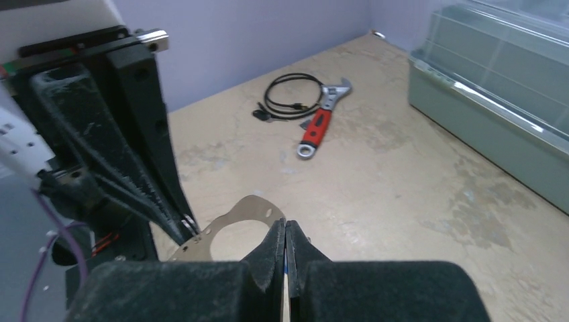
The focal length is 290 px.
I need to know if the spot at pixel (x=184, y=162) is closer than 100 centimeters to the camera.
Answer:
Yes.
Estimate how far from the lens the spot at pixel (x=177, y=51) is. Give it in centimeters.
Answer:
64.7
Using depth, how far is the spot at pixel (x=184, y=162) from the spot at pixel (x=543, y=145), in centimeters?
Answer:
57.7
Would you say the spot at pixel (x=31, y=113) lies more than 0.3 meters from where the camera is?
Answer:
No.
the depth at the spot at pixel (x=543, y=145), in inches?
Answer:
15.0
